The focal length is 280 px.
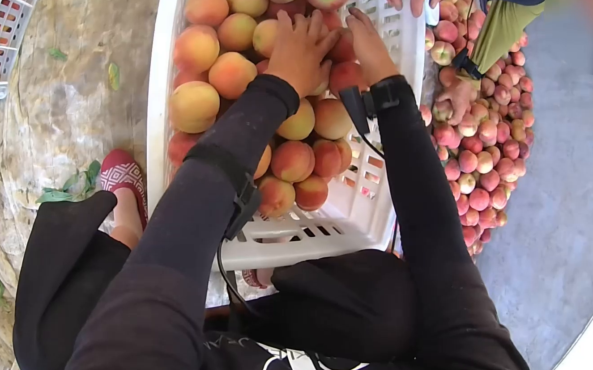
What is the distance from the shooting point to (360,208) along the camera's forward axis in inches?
18.78

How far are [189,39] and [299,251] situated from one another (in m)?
0.323

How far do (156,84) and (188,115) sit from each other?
10.0cm

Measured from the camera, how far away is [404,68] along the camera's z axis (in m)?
0.358

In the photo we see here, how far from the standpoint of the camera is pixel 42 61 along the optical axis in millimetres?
346

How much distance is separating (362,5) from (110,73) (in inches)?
20.21

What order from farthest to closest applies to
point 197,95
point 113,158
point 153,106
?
point 113,158 → point 197,95 → point 153,106

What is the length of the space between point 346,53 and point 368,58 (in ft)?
0.289

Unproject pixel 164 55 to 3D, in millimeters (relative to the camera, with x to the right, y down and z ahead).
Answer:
(-125, -126, 222)

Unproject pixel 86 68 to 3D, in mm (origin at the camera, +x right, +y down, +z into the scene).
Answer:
(-418, -239, 397)

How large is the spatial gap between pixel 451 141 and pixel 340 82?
20.22 inches

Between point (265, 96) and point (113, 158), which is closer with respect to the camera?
point (265, 96)

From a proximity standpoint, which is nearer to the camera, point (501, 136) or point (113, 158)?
point (113, 158)

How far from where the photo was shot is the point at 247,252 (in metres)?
0.347

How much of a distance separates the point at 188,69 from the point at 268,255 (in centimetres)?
27.8

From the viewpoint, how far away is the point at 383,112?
345 millimetres

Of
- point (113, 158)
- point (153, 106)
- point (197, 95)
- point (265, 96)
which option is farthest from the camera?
point (113, 158)

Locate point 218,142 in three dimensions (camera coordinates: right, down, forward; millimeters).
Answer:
(-74, -41, 255)

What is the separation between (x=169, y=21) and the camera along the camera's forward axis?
8.30 inches

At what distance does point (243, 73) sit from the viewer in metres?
0.339

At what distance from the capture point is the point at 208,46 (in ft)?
1.049

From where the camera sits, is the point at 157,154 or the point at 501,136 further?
the point at 501,136

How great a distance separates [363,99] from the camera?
35.9 centimetres
